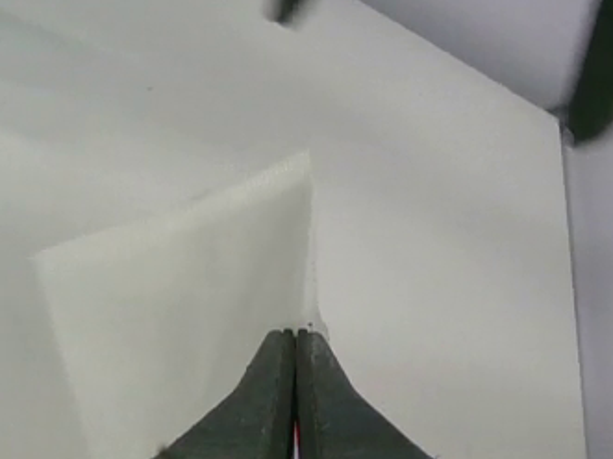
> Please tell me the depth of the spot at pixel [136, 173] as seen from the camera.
approx. 55.1cm
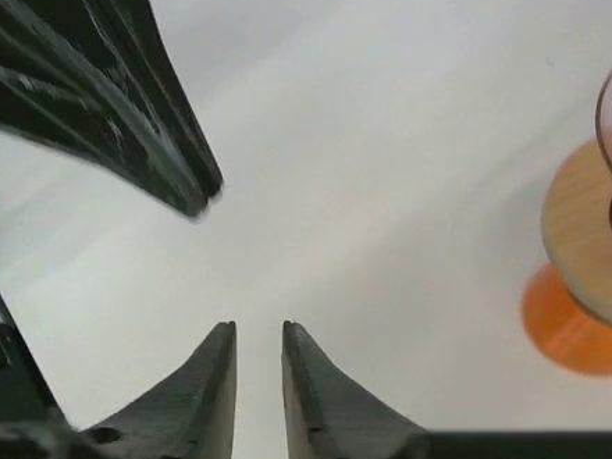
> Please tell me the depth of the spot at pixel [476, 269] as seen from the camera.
approx. 42.9cm
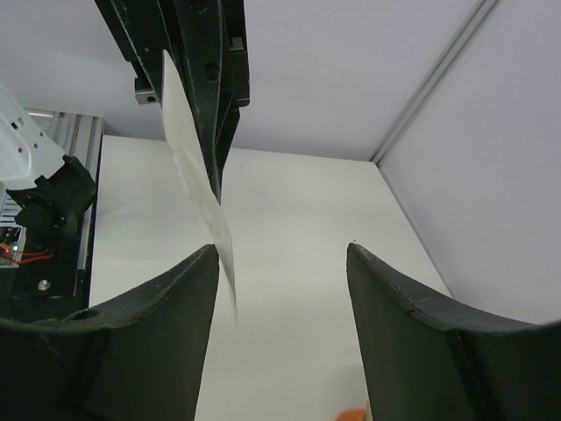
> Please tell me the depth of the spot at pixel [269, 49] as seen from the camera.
approx. 70.1cm
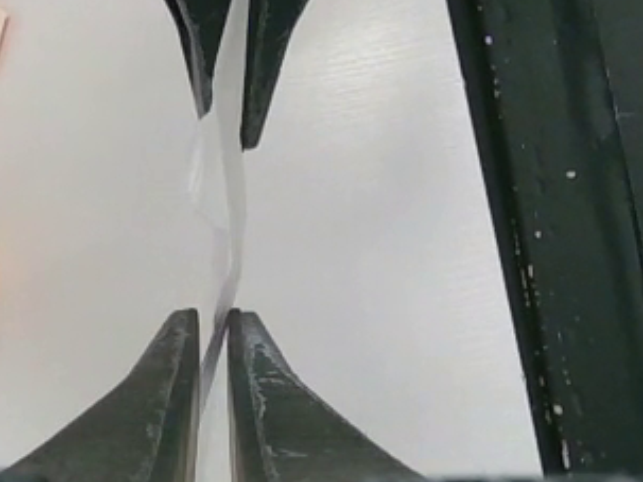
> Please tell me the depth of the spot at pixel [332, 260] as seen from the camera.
approx. 49.4cm
